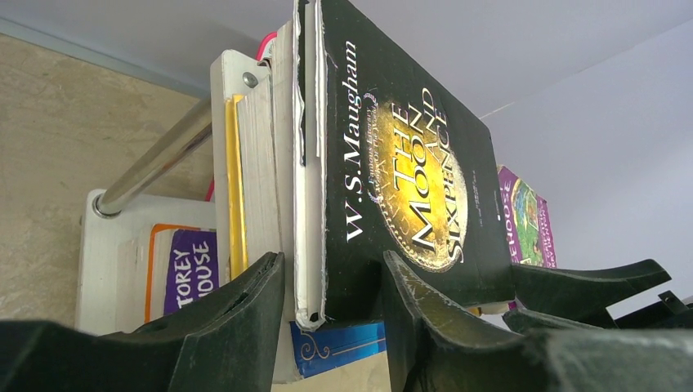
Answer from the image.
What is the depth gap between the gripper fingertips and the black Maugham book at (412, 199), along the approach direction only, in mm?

Along the gripper's pointing direction, the black Maugham book at (412, 199) lies ahead of the fingertips by 38 mm.

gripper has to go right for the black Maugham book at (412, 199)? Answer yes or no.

Yes

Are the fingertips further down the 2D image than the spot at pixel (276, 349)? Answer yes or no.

No.

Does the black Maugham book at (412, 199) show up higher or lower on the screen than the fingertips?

In the frame, the black Maugham book at (412, 199) appears higher than the fingertips.

